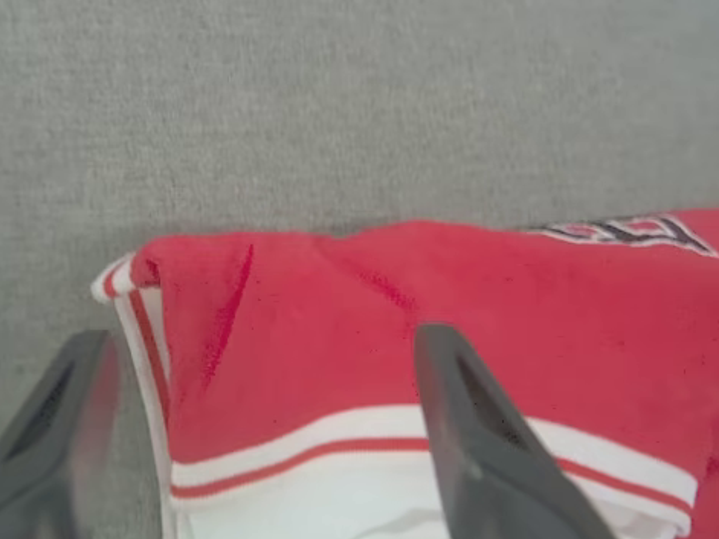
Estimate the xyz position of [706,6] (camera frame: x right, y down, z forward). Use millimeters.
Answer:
(150, -115, 336)

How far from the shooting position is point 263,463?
0.199m

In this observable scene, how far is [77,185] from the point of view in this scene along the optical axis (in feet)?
0.716

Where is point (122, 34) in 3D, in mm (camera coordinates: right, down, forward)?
(-78, -77, 235)

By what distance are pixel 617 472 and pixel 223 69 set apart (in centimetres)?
17.3

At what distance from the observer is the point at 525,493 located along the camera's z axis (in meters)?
0.078

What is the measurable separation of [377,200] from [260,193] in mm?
40

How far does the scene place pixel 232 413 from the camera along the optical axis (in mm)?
189

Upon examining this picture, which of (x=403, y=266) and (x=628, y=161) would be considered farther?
(x=628, y=161)

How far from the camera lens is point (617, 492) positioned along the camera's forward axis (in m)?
0.223

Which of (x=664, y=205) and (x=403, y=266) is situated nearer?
(x=403, y=266)

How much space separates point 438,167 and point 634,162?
0.083m

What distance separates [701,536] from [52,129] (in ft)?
0.815

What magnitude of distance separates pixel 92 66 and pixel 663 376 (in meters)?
0.205

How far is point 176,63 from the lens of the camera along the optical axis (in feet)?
0.785

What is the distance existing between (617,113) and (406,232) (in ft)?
0.408

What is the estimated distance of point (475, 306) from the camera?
0.220 meters

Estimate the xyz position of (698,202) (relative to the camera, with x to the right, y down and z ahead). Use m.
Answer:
(0.130, -0.026, 0.303)

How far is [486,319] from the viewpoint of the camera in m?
0.221

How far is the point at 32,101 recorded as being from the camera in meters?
0.219
